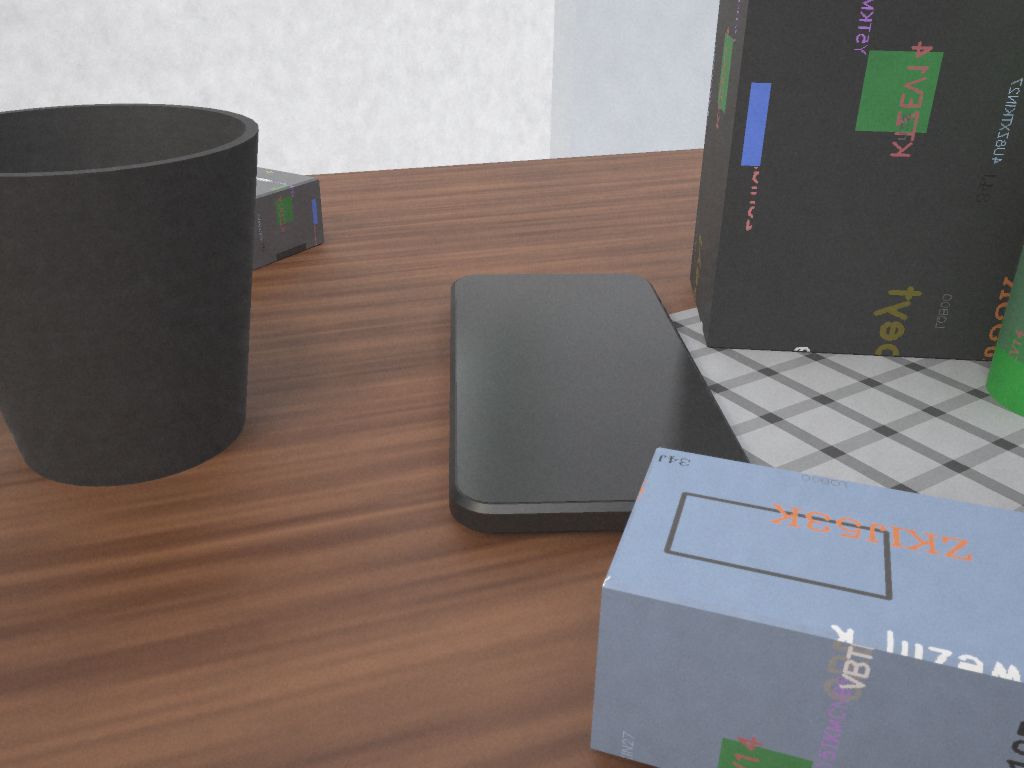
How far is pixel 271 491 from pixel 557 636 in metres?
0.085

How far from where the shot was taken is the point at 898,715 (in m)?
0.129

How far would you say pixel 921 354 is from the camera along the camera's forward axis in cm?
29.4

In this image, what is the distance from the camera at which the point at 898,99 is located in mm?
260

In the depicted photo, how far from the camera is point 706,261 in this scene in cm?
31.1

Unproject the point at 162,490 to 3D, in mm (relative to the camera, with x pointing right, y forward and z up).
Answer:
(-86, 223, -26)

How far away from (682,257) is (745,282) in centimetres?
10.0

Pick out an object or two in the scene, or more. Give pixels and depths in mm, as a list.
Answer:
- phone (567, 400): 248 mm

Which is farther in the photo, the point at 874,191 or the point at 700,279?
the point at 700,279

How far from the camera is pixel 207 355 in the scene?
0.722 ft

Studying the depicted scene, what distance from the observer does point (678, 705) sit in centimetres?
14.2

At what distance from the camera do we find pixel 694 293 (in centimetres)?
34.0

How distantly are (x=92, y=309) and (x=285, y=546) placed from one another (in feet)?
0.218

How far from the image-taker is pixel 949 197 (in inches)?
10.67

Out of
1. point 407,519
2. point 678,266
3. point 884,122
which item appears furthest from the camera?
point 678,266

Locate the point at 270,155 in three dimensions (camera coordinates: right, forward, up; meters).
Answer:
(-0.791, 2.969, 0.749)

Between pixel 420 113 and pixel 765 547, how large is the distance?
347.3 centimetres

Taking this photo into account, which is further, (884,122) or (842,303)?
(842,303)
